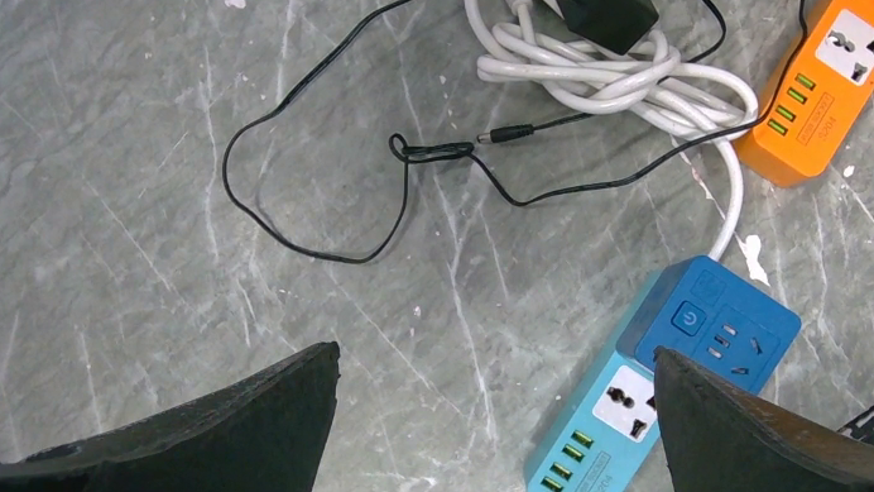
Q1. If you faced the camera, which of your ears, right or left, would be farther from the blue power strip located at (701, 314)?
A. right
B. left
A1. A.

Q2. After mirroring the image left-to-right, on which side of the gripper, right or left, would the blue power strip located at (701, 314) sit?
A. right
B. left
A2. B.

